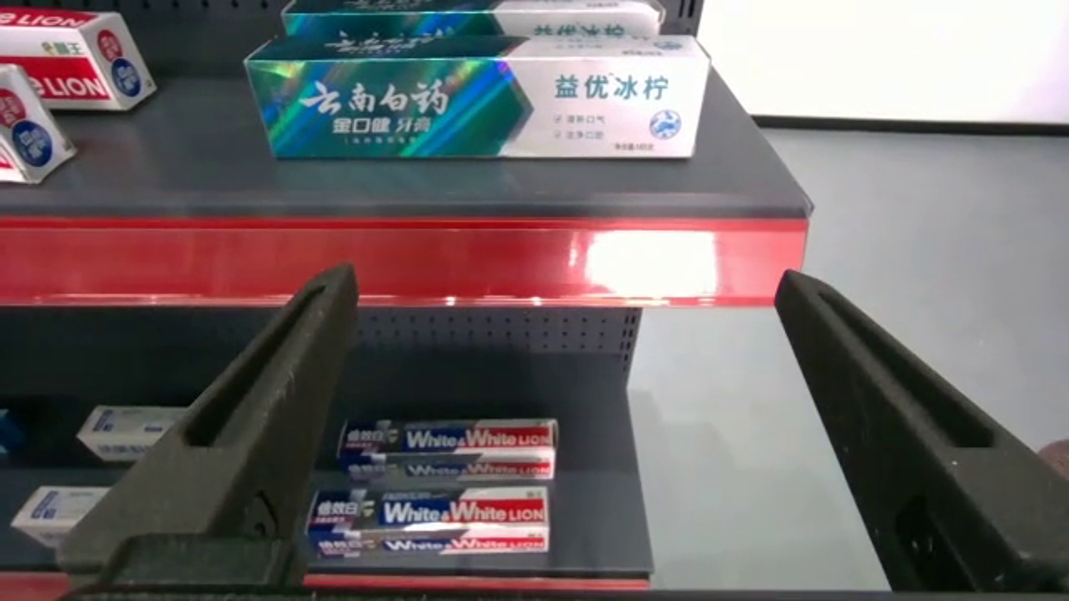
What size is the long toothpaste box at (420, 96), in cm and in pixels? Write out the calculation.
Real span ≈ 21.2 cm
Opposite edges: (256, 96), (702, 96)
Span in pixels = 702 − 256 = 446 px
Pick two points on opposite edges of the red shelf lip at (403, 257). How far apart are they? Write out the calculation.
Real span ≈ 4.1 cm
Opposite edges: (403, 304), (404, 219)
Span in pixels = √((404 − 403)² + (304 − 219)²) = 85 px
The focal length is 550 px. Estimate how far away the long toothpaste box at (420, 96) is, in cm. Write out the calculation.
Depth = focal length × real span / span in pixels = 550 × 21.2 / 446 = 26.1 cm
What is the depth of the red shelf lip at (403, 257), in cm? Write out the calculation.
Depth = focal length × real span / span in pixels = 550 × 4.1 / 85 = 26.5 cm
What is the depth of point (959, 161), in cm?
234.4
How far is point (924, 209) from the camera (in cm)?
212.0
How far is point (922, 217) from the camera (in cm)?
209.0
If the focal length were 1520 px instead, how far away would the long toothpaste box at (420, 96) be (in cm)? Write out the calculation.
Depth = focal length × real span / span in pixels = 1520 × 21.2 / 446 = 72.3 cm
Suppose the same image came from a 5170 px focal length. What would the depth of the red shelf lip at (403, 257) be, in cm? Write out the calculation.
Depth = focal length × real span / span in pixels = 5170 × 4.1 / 85 = 249.4 cm
